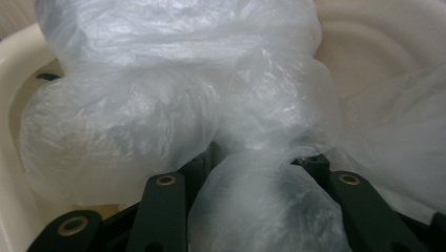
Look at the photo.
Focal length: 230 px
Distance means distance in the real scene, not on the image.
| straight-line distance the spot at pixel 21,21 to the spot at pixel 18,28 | 0.4 inches |
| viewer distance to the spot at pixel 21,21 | 10.1 inches |
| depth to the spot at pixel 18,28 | 10.0 inches |
